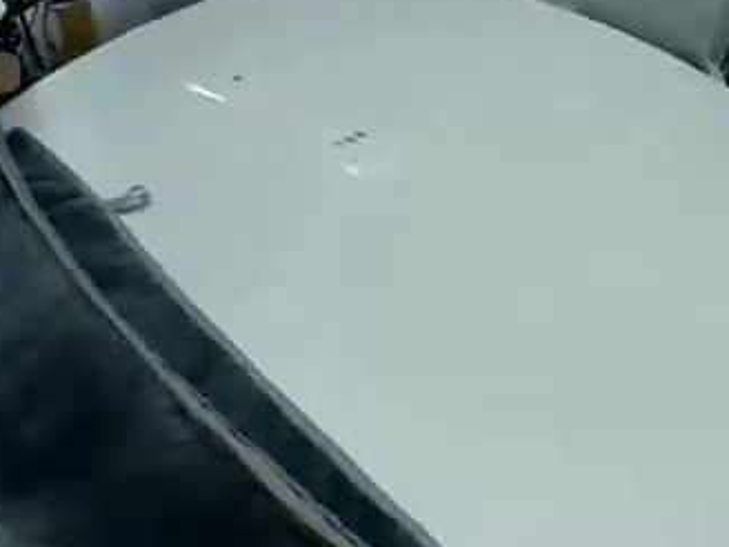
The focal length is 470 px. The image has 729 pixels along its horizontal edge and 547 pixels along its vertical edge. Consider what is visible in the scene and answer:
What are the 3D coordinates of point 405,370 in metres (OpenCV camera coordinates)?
(0.020, 0.046, 0.221)

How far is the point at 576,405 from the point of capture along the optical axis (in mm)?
201

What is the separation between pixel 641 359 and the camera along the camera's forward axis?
216 mm

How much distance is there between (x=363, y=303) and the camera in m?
0.250

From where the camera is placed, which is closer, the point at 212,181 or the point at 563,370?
the point at 563,370

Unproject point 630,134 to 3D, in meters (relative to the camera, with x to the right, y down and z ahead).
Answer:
(0.238, -0.143, 0.374)

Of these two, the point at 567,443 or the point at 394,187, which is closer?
the point at 567,443

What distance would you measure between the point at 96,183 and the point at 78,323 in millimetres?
194

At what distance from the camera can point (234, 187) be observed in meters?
0.332

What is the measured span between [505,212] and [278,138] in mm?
192

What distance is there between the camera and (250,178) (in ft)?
1.108

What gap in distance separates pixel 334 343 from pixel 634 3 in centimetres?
217.2

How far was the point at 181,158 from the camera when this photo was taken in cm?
37.1

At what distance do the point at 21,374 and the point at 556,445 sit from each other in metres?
0.287

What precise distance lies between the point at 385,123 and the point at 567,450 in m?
0.291

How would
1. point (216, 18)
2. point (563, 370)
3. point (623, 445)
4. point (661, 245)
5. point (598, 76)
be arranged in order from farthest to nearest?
point (216, 18) > point (598, 76) > point (661, 245) > point (563, 370) > point (623, 445)

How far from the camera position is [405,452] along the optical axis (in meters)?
0.193

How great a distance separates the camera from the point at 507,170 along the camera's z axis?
32.9 centimetres

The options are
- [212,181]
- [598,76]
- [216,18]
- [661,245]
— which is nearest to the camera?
[661,245]

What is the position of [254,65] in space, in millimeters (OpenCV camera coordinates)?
(-130, -247, 499)

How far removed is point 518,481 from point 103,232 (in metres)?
0.311

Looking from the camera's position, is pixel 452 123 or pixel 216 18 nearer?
pixel 452 123

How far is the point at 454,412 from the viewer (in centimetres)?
20.4
